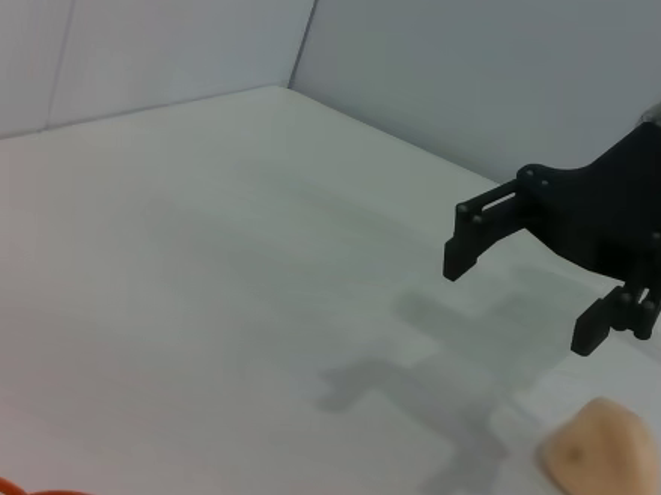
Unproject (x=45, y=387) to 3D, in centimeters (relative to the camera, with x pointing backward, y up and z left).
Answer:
(-39.9, -6.0, 12.1)

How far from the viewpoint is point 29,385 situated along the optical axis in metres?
0.40

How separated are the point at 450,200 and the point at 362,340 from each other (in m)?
0.31

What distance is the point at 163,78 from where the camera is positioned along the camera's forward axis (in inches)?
29.23

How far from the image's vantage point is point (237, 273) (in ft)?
1.80

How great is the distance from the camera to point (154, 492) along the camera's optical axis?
14.29 inches

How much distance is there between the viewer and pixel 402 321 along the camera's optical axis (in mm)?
562

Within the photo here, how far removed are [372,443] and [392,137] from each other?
52.9cm

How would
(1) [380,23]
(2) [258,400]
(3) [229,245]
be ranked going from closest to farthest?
(2) [258,400] < (3) [229,245] < (1) [380,23]

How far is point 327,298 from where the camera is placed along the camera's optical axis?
0.56 metres

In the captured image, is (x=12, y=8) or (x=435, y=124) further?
(x=435, y=124)

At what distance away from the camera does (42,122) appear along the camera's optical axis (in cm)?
63.5

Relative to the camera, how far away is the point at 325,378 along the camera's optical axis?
47.7 centimetres

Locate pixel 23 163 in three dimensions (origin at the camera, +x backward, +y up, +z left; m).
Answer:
(-0.589, 0.053, 0.192)

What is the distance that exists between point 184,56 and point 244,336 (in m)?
0.34

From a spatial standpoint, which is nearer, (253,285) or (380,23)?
(253,285)

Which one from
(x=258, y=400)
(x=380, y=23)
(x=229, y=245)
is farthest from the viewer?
(x=380, y=23)

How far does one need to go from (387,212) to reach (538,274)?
0.417 feet

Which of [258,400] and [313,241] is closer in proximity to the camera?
[258,400]

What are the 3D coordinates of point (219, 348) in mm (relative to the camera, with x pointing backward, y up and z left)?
(-469, -51, 56)

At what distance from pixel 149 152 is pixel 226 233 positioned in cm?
12.1

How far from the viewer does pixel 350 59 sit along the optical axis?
93.4 centimetres

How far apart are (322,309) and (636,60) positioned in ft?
1.46
